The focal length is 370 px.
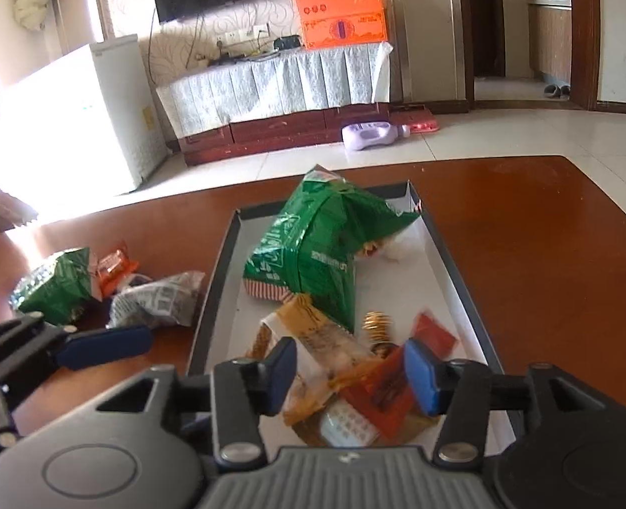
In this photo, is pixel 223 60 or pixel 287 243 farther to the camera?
pixel 223 60

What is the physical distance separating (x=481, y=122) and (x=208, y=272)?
2.036m

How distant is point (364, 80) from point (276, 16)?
77.6 centimetres

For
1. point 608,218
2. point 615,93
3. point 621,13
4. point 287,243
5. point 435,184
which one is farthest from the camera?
point 615,93

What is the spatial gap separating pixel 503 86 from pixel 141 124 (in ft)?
9.112

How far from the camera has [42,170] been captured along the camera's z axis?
1.874 metres

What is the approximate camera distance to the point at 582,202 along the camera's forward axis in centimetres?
34.4

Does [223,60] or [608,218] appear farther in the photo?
[223,60]

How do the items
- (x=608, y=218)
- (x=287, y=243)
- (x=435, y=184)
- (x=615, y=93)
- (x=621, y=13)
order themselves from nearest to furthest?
(x=287, y=243)
(x=608, y=218)
(x=435, y=184)
(x=621, y=13)
(x=615, y=93)

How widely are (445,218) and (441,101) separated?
80.78 inches

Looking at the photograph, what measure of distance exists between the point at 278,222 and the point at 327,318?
0.305 ft

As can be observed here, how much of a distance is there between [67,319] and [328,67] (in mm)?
1695

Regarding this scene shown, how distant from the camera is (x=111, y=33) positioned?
1.952m

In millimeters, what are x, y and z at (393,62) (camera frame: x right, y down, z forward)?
(457, -1145, 1975)

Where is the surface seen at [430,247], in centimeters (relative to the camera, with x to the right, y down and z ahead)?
(9.9, -0.6, 30.4)

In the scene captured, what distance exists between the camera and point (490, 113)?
80.13 inches

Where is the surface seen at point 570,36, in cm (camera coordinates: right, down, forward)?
(199.8, -176.2, 205.0)

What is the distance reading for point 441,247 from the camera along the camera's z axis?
26.4 centimetres

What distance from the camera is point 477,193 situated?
1.289 feet

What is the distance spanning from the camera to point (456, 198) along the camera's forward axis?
0.393m

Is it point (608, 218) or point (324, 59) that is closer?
point (608, 218)

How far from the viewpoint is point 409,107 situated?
6.871ft

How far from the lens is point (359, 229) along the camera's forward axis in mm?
258
